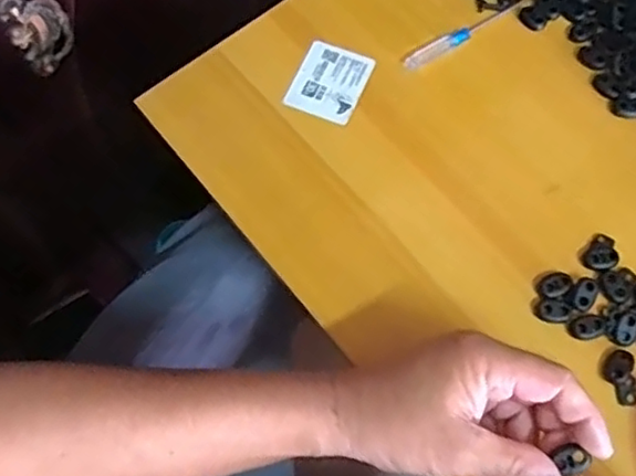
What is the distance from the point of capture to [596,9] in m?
0.50

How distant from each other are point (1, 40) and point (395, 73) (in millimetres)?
276

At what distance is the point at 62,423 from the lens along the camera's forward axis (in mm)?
343

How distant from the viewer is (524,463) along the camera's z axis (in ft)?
1.14

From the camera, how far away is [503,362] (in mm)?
351

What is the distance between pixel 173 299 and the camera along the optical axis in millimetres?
507

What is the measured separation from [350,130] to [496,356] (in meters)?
0.20

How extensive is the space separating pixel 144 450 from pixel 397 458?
12.7 centimetres

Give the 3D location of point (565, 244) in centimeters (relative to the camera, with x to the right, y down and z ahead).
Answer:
(16.0, 0.4, 45.1)

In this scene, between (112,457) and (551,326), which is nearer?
(112,457)

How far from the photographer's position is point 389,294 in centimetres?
44.8

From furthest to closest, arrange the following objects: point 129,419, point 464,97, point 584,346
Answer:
1. point 464,97
2. point 584,346
3. point 129,419

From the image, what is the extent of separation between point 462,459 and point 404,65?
285 mm

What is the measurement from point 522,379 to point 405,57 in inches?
9.99

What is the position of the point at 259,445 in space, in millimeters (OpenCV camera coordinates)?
(-30, 107, 357)

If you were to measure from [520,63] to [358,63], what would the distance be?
116 millimetres

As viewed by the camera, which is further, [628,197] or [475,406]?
[628,197]

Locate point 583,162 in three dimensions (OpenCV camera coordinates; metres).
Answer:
(0.180, -0.051, 0.473)

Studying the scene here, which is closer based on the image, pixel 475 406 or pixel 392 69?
pixel 475 406

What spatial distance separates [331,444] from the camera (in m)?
0.35

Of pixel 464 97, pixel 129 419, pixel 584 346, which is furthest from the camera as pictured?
pixel 464 97

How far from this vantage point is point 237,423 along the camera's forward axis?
13.97 inches

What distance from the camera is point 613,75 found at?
48.9 cm
